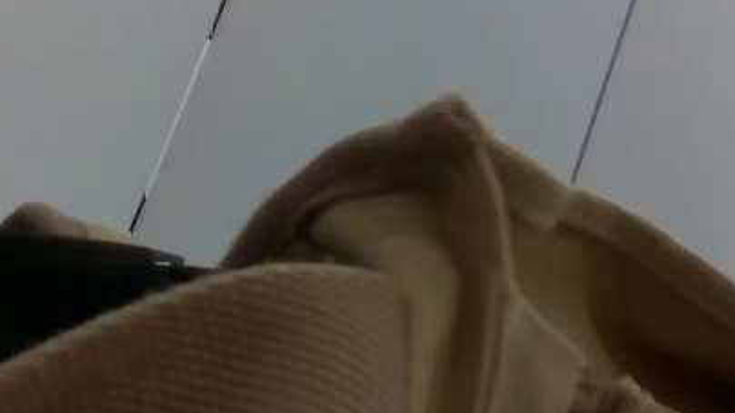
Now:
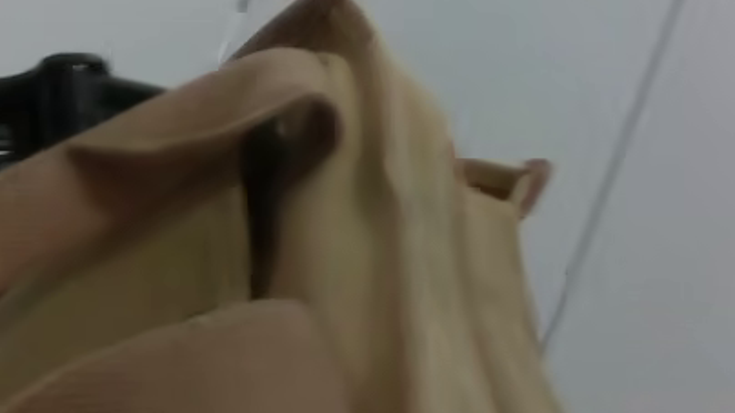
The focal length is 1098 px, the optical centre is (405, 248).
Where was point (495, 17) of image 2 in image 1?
[457, 54]
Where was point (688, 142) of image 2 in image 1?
[644, 173]
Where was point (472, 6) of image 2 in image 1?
[434, 43]
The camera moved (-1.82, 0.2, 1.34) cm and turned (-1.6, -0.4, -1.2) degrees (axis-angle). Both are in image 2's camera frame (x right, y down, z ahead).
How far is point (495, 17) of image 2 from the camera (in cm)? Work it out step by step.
Same point in image 1: (457, 54)
Lens distortion: small
Corrected for the turn = (457, 54) rotated by (1.6, 0.4, 1.2) degrees = (469, 23)
Shift in x = 469 − 495 = -26 px
Pixels from centre = 469 − 405 = 64 px
Depth = (focal length × move right − pixels from centre × move ahead) / shift = (1098 × (-1.82) − 64 × 1.34) / (-26) = (-1998.36 − 85.76) / (-26) = -2084.12 / (-26) = 80.2 cm
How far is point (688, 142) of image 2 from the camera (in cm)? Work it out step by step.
Same point in image 1: (644, 173)
Lens distortion: small
Corrected for the turn = (644, 173) rotated by (1.6, 0.4, 1.2) degrees = (654, 147)
Shift in x = 654 − 688 = -34 px
Pixels from centre = 654 − 405 = 249 px
Depth = (focal length × move right − pixels from centre × move ahead) / shift = (1098 × (-1.82) − 249 × 1.34) / (-34) = (-1998.36 − 333.66) / (-34) = -2332.02 / (-34) = 68.6 cm
